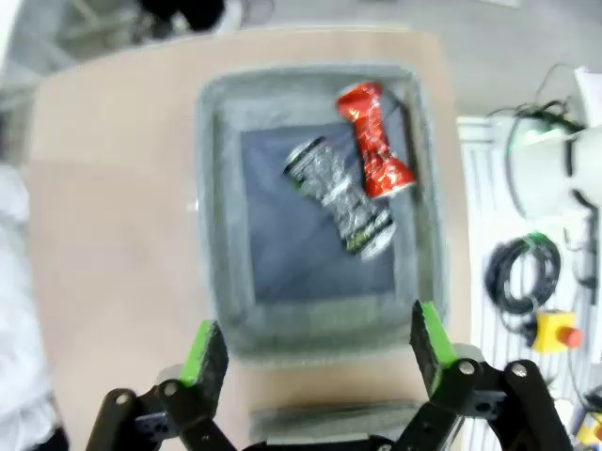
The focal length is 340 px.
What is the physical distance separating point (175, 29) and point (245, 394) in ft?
4.663

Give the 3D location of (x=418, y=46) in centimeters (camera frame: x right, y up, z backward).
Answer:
(15.4, 24.2, -38.6)

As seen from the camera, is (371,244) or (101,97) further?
(101,97)

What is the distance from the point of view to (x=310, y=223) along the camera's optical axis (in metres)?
0.375

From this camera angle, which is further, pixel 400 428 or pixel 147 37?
pixel 147 37

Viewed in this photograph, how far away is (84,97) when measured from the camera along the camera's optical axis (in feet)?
1.241

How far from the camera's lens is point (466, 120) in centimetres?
52.5

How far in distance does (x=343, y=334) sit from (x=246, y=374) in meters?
0.128

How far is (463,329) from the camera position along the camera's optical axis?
0.381 m

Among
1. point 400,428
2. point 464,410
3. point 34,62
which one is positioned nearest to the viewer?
point 464,410

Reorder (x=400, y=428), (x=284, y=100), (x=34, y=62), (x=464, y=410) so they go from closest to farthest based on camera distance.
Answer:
(x=464, y=410) → (x=400, y=428) → (x=284, y=100) → (x=34, y=62)

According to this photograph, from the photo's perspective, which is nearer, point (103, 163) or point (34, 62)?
point (103, 163)

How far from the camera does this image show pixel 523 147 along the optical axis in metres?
0.480

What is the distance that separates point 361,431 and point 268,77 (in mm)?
369

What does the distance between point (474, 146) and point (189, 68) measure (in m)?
0.465

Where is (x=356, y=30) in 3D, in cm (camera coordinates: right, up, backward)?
(7.1, 26.0, -38.7)

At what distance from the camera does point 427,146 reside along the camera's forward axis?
1.003ft

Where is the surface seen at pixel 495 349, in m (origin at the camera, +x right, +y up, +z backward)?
(0.351, -0.214, -0.522)

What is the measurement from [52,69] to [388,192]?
173.3 cm

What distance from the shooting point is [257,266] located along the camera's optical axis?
372 mm

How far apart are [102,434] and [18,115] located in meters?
1.858

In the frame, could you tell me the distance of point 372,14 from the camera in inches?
50.09

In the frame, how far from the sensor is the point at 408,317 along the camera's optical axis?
1.172ft
